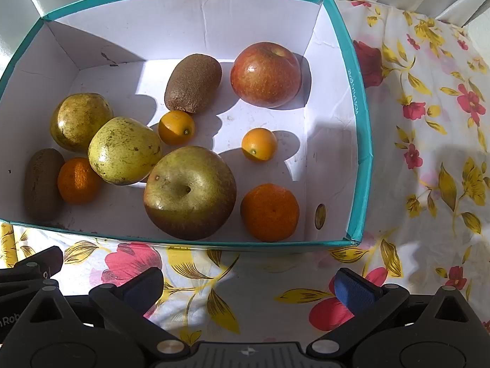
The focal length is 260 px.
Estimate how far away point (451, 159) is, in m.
0.243
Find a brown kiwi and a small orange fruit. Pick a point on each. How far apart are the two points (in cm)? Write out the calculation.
Brown kiwi: pixel (194, 81), depth ≈ 20.7 cm
Small orange fruit: pixel (268, 208), depth ≈ 18.9 cm
Difference across the image ≈ 12.6 cm
Depth difference = 20.7 − 18.9 = 1.8 cm
Straight-line distance = √(difference across the image² + depth difference²) = √(12.6² + 1.8²) = 12.7 cm
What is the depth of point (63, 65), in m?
0.211
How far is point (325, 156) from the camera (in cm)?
18.6
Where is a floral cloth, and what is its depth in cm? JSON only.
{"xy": [447, 219], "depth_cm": 23.0}
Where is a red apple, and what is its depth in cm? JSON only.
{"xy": [265, 73], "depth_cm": 19.3}
